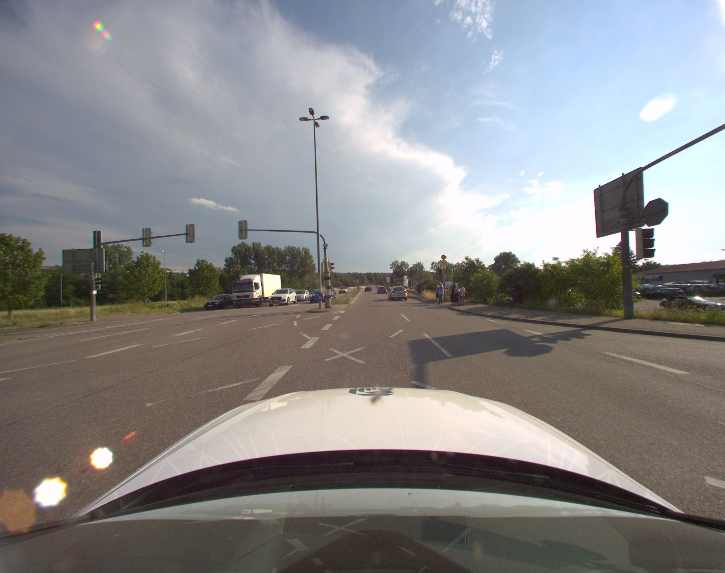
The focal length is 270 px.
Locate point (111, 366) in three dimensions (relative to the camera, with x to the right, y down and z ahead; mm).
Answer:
(-5197, 1639, 5509)

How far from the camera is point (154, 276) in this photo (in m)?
41.3

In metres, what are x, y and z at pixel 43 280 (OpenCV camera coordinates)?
(-32.48, -0.46, 27.19)

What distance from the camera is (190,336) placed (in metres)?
9.31

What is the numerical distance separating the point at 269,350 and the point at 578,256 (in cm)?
1707

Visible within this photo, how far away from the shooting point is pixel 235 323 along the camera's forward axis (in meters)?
12.9

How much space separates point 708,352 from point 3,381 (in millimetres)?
13986

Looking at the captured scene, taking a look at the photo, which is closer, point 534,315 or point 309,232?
point 534,315

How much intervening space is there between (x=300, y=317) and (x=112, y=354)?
752 centimetres

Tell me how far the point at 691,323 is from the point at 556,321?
4.18m

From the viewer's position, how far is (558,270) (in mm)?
14805

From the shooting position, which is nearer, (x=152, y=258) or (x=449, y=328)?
(x=449, y=328)

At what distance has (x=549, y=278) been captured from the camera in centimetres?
1464

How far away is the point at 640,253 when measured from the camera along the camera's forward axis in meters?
9.96

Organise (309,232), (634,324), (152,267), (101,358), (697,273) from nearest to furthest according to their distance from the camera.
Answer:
(101,358), (634,324), (309,232), (152,267), (697,273)

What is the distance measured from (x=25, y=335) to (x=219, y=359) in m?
15.7

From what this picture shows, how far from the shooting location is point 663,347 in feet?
20.6

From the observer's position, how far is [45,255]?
28670 millimetres

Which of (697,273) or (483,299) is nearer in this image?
(483,299)

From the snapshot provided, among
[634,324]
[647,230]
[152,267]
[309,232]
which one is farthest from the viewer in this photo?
[152,267]

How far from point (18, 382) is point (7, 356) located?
4.63 meters

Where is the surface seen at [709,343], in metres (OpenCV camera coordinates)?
(8.48, 1.45, 6.73)

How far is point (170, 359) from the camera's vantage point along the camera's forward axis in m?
5.89
